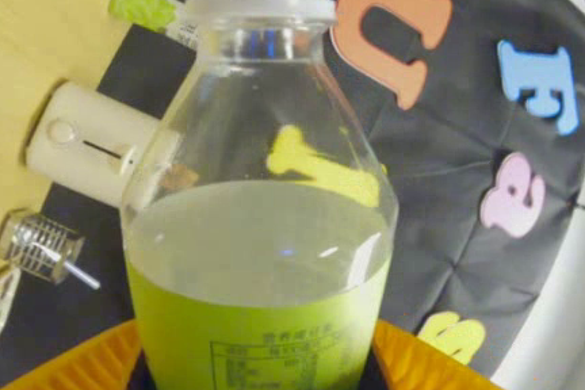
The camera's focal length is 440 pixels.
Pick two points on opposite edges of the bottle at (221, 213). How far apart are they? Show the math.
Actual span ~ 6.2 cm
Edges: (126, 192), (391, 251)
Apparent span = sqrt((391 - 126)**2 + (251 - 192)**2) = 271 px
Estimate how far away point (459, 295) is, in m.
1.019
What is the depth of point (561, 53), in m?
1.099
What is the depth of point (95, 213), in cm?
74.0
